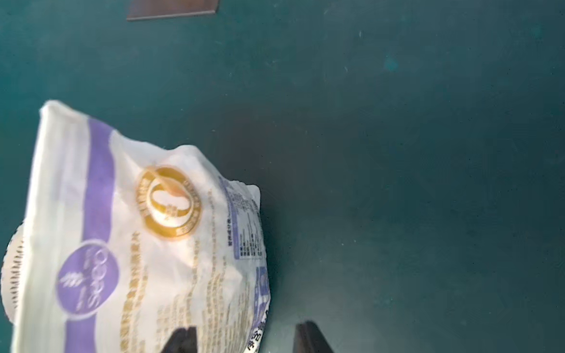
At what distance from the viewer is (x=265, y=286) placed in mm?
270

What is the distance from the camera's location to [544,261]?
10.33 inches

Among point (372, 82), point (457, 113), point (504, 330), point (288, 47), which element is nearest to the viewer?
point (504, 330)

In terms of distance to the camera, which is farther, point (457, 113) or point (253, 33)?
point (253, 33)

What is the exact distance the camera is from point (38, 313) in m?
0.113

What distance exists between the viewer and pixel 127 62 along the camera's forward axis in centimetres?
40.6

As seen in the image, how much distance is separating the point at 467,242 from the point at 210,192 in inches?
8.16

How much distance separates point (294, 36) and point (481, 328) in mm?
291

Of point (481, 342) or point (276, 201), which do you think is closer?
point (481, 342)

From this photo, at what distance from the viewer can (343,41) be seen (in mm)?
341

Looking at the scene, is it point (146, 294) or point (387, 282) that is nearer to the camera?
point (146, 294)

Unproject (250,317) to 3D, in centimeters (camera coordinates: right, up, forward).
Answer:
(-2.4, -9.2, 23.0)

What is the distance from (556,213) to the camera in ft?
0.879

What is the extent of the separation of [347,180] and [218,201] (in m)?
0.155

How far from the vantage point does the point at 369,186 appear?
30.0 cm

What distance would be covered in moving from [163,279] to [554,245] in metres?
0.271

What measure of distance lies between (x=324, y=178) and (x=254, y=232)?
0.091 metres

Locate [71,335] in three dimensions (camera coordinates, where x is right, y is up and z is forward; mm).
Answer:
(-87, -61, 122)

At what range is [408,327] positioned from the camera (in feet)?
0.881

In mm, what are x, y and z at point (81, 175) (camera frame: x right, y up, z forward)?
(-92, 0, 136)

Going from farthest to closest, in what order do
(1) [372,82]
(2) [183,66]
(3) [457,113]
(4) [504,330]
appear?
(2) [183,66] → (1) [372,82] → (3) [457,113] → (4) [504,330]

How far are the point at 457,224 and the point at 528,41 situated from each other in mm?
155

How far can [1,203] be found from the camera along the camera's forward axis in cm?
40.1
